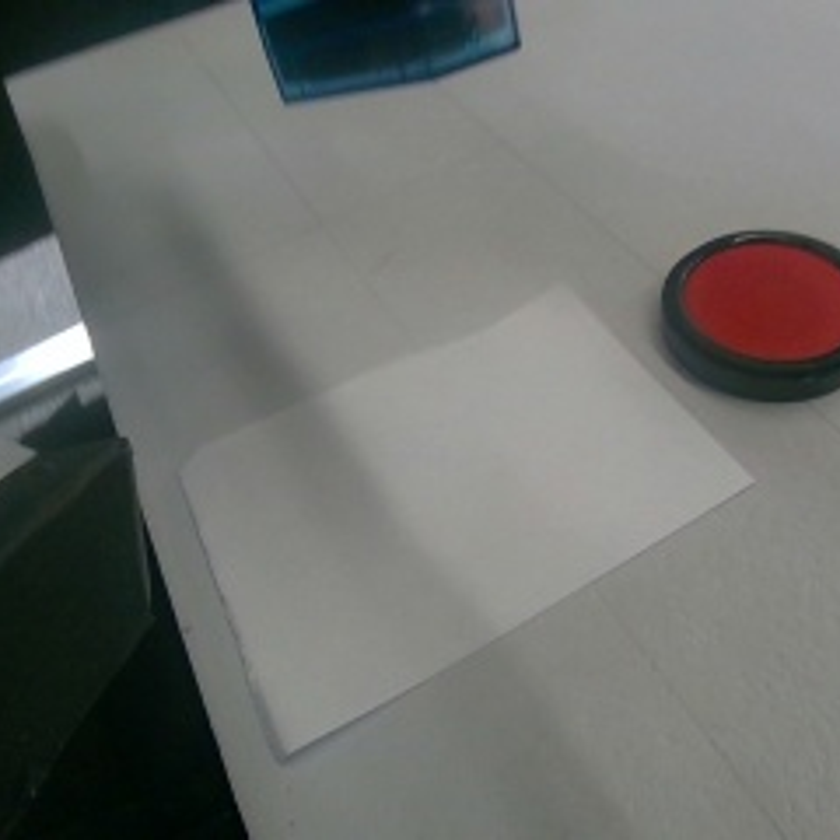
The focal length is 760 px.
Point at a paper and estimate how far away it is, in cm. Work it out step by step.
Position in the image: (425, 502)
Edges: (228, 609), (654, 382)
Size in the image = √((654 − 228)² + (609 − 382)²) = 483 px
Physical size ≈ 15.0 cm
Distance from the camera = focal length × physical size / size in the image = 760 × 15.0 / 483 = 23.6 cm
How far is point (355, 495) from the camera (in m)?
0.240
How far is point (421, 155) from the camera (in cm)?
34.7
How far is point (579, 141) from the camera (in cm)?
33.7
